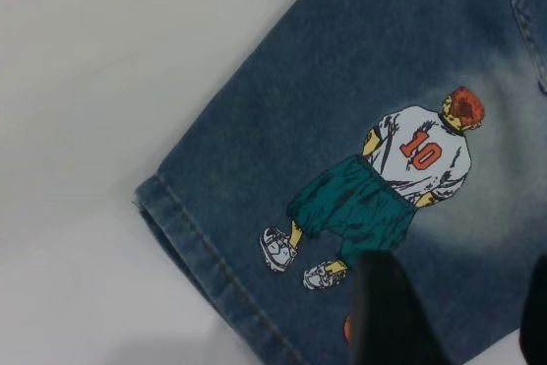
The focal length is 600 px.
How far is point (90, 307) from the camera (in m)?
0.34
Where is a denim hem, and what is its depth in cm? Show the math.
Location: (169, 217)
Endpoints: (212, 303), (239, 282)
Apparent span = sqrt((239 - 212)^2 + (303 - 282)^2) = 34 px
Actual span ≈ 1.9 cm
Depth = focal length * actual span / apparent span = 600 * 1.9 / 34 = 33.5 cm
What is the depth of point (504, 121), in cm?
37.7
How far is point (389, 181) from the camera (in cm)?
36.3
